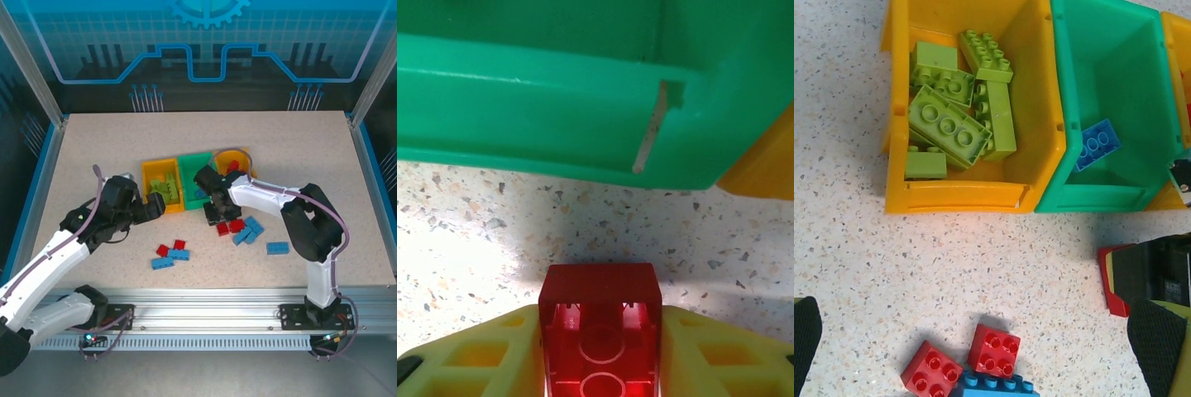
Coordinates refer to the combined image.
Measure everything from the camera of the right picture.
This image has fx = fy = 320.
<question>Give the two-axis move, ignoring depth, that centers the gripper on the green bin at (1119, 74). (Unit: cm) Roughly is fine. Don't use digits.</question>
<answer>Fourteen centimetres right / four centimetres up.</answer>
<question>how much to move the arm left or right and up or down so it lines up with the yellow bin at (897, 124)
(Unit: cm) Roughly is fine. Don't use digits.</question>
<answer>Five centimetres left / three centimetres up.</answer>
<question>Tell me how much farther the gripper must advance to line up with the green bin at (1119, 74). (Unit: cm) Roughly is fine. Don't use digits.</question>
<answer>Twenty-eight centimetres.</answer>
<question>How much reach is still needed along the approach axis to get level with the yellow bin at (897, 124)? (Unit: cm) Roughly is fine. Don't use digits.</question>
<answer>Twelve centimetres.</answer>
